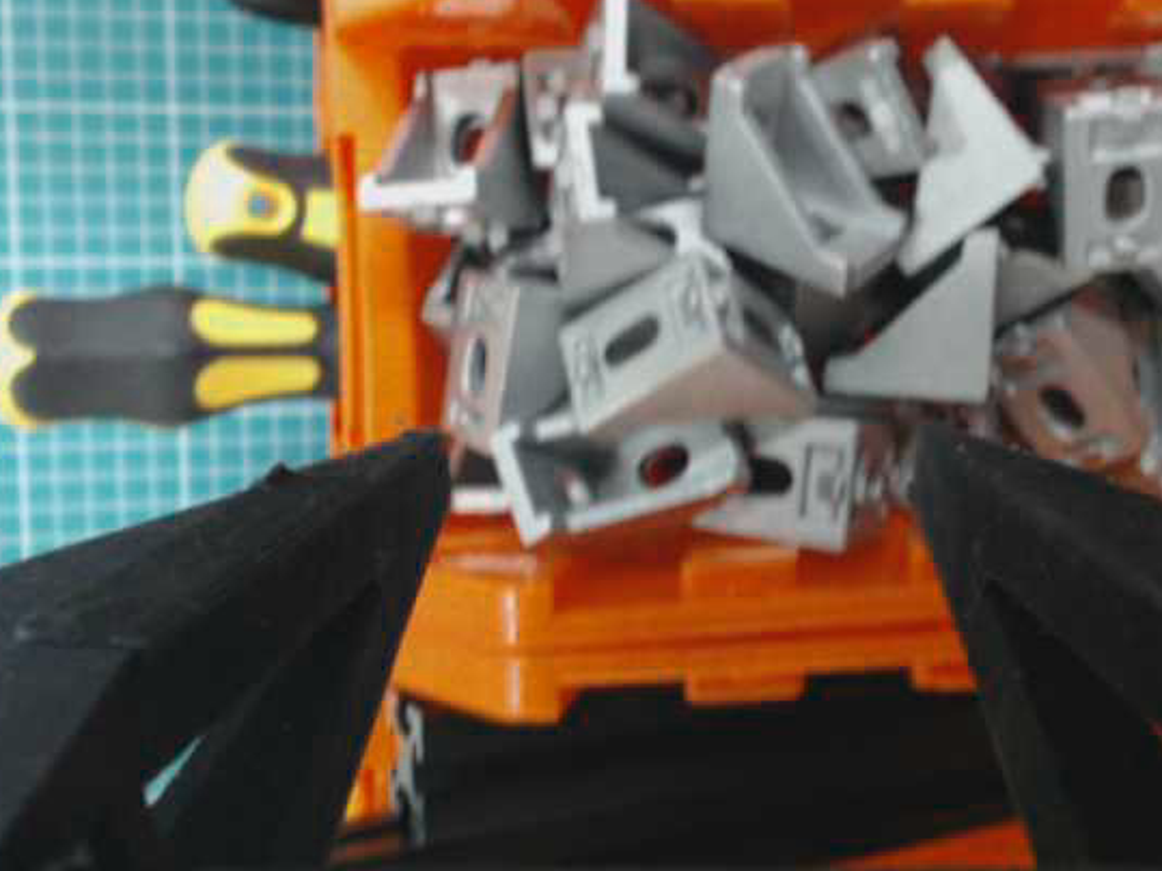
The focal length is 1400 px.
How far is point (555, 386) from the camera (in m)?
0.229
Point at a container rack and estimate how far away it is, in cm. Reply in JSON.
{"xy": [680, 615], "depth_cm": 20.7}
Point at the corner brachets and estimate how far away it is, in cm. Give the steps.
Position in the image: (775, 180)
Endpoints: (720, 81), (850, 294)
Size in the image = sqrt((850 - 720)**2 + (294 - 81)**2) = 250 px
Actual size ~ 3.9 cm
Distance from the camera = focal length * actual size / size in the image = 1400 * 3.9 / 250 = 21.8 cm
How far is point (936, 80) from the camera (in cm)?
22.6
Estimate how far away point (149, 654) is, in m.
0.088
